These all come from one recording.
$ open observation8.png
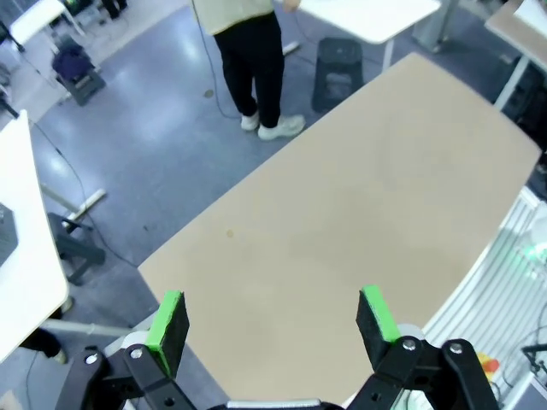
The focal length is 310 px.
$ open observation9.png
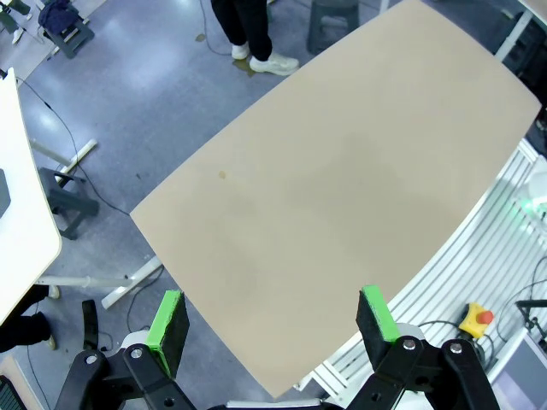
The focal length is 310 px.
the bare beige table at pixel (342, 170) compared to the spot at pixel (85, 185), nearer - The bare beige table at pixel (342, 170).
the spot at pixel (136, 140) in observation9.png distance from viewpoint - 1.87 m.
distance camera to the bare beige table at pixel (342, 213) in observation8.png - 0.77 m.
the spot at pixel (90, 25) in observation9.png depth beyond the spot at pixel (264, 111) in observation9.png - 1.52 m.
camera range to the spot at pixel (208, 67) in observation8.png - 2.37 m.
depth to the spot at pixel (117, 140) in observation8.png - 2.19 m.
